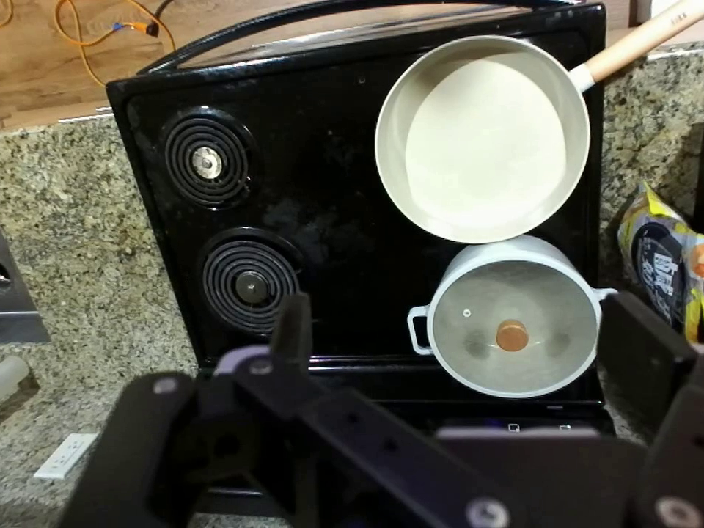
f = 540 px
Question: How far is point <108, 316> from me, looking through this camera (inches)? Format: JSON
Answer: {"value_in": 45.6}

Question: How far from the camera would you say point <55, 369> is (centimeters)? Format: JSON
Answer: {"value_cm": 125.7}

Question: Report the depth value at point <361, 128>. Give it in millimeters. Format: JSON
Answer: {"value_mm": 823}

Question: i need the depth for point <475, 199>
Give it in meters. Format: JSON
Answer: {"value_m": 0.818}

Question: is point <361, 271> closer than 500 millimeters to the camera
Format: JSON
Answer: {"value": false}

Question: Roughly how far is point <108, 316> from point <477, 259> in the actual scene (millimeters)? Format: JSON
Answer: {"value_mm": 811}

